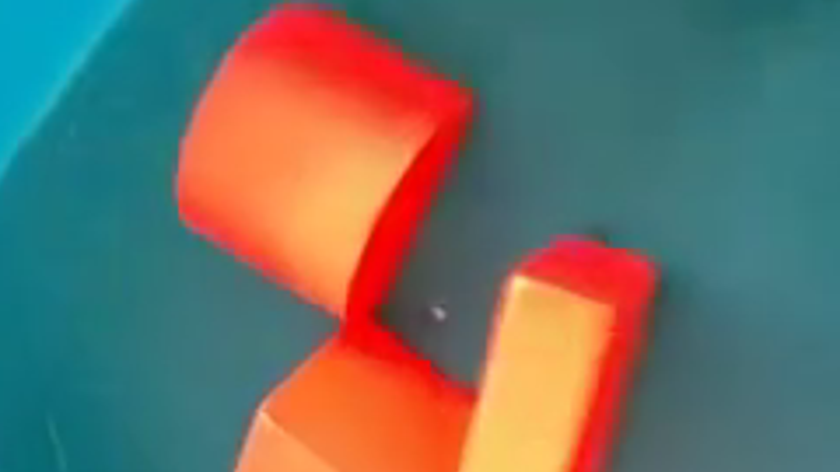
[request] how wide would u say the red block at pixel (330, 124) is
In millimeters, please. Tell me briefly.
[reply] To fit around the red block at pixel (330, 124), the fingers should spread 34 mm.
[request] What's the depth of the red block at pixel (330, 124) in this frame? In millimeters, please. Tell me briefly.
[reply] The camera is separated from the red block at pixel (330, 124) by 152 mm.
